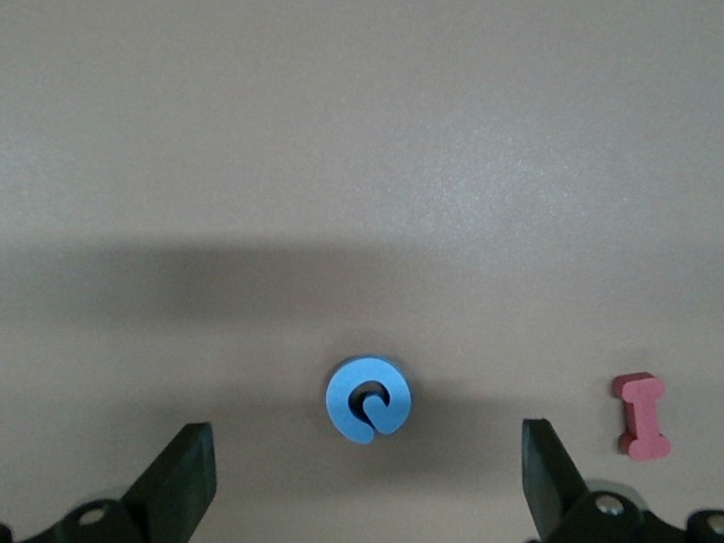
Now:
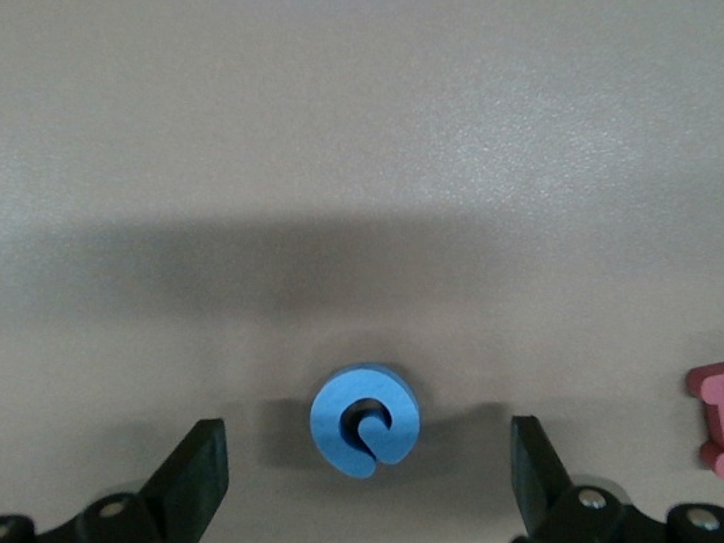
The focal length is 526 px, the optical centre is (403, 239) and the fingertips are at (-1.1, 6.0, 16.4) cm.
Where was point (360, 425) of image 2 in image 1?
[364, 402]
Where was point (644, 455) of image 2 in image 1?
[578, 441]
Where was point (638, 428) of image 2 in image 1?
[574, 419]
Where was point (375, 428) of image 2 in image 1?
[376, 405]
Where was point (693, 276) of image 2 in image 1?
[622, 306]
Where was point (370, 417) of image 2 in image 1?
[373, 396]
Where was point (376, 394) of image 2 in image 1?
[379, 378]
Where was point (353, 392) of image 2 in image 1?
[362, 375]
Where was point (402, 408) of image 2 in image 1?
[398, 390]
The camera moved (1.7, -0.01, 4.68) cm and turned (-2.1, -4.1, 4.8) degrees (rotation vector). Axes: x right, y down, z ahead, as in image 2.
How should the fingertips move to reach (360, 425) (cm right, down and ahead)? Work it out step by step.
Same point in image 1: (364, 402)
Lens distortion: small
Corrected for the turn = (364, 402) rotated by (2.1, 4.1, -4.8) degrees = (415, 382)
Parallax in x = 415 - 360 = 55 px
Pixels from centre = 415 - 403 = 12 px
Depth = (focal length * move right - pixels from centre * move ahead) / parallax = (526 * 1.7 - 12 * 4.68) / 55 = (894.2 - 56.16) / 55 = 838.04 / 55 = 15.2 cm
Right of the camera = (x - centre x) * depth / focal length = (360 - 403) * 15.2 / 526 = -1.2 cm
Down from the camera = (y - centre y) * depth / focal length = (425 - 239) * 15.2 / 526 = 5.4 cm
From the fingertips = (right, down, depth) - fingertips = (-1.2, 5.4, 15.2) - (-1.1, 6.0, 16.4) = (-0.1, -0.6, -1.2) cm
Is that point where the fingertips would close? yes
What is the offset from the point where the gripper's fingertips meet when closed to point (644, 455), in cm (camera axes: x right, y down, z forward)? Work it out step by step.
Same point in image 1: (578, 441)
Lens distortion: small
Corrected for the turn = (578, 441) rotated by (2.1, 4.1, -4.8) degrees = (634, 407)
Parallax in y = 407 - 455 = -48 px
Pixels from centre = 407 - 239 = 168 px
Depth = (focal length * move down - pixels from centre * move ahead) / parallax = (526 * (-0.01) - 168 * 4.68) / (-48) = (-5.26 - 786.24) / (-48) = -791.5 / (-48) = 16.5 cm
Right of the camera ≈ 7.7 cm
Down from the camera ≈ 6.9 cm
From the fingertips = (right, down, depth) - fingertips = (7.7, 6.9, 16.5) - (-1.1, 6.0, 16.4) = (8.8, 0.9, 0.1) cm
Is that point where the fingertips would close? no
